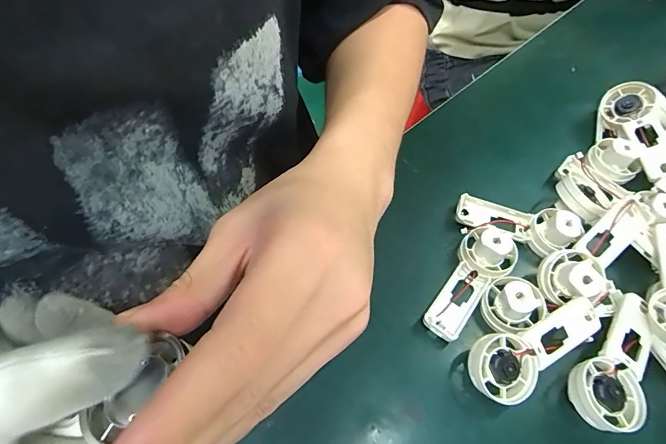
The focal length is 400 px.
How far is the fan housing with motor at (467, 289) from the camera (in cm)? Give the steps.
Endpoints: (501, 229), (444, 340)
True size ≈ 8.6 cm
Apparent size = √((501 − 444)² + (340 − 229)²) = 125 px
Depth = focal length × true size ÷ apparent size = 400 × 8.6 ÷ 125 = 27.5 cm
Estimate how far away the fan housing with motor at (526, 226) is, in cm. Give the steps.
Endpoints: (454, 216), (581, 236)
True size ≈ 9.6 cm
Apparent size = √((581 − 454)² + (236 − 216)²) = 129 px
Depth = focal length × true size ÷ apparent size = 400 × 9.6 ÷ 129 = 29.8 cm
